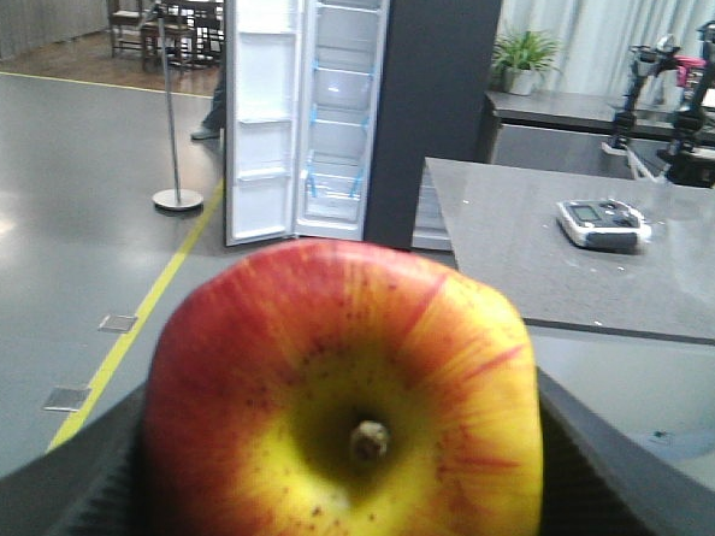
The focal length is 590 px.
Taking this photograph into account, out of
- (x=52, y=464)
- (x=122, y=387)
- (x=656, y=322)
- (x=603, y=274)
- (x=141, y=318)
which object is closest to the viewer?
(x=52, y=464)

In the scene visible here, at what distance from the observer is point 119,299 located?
2539 millimetres

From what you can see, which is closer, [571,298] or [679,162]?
[571,298]

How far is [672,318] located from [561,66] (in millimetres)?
2730

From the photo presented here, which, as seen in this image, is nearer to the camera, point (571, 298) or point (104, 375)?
point (571, 298)

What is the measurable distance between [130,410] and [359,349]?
1.49 inches

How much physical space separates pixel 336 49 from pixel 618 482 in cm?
339.4

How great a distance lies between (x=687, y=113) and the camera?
2103 mm

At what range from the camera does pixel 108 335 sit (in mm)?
2310

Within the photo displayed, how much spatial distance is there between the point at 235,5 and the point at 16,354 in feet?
5.236

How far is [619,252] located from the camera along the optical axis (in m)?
1.178

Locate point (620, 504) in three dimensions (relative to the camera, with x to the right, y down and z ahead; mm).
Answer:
(32, 29, 73)

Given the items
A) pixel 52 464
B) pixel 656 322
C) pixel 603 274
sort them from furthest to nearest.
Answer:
pixel 603 274, pixel 656 322, pixel 52 464

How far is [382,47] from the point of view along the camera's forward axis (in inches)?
108.17

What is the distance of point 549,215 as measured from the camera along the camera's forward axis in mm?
1330

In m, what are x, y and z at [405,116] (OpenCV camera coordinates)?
(0.228, -0.733, 2.855)

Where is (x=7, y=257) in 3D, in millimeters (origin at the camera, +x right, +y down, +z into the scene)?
(-1615, -51, 2765)

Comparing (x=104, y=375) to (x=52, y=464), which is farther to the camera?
(x=104, y=375)

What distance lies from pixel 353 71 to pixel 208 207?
45.12 inches

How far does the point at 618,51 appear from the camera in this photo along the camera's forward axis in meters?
3.296

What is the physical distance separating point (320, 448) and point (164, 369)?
0.027m

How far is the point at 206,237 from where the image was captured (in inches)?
123.62

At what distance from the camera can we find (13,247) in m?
2.851
